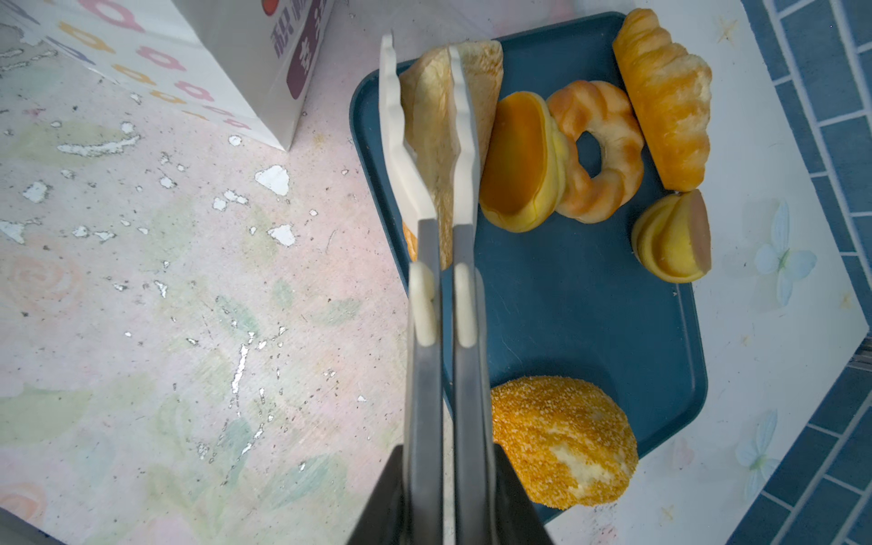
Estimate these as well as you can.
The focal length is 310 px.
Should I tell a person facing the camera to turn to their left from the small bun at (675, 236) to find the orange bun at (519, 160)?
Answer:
no
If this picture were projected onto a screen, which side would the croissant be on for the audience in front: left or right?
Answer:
right
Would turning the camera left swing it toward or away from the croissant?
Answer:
away from
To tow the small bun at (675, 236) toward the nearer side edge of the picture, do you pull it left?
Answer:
no
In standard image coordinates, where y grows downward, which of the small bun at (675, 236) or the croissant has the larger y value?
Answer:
the small bun
